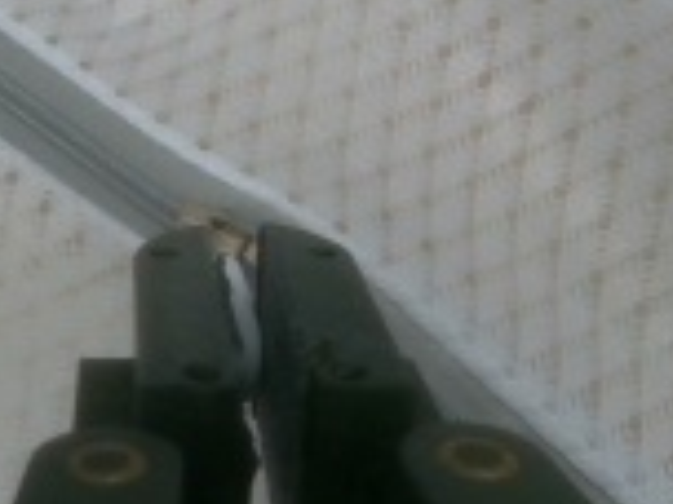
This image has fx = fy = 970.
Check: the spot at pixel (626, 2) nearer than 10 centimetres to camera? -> no
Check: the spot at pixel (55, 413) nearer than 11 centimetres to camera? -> no
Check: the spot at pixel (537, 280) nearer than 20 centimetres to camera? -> yes
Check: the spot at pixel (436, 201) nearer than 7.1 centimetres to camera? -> no
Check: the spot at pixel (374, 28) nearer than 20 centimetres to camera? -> yes
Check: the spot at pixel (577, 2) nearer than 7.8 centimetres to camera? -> no
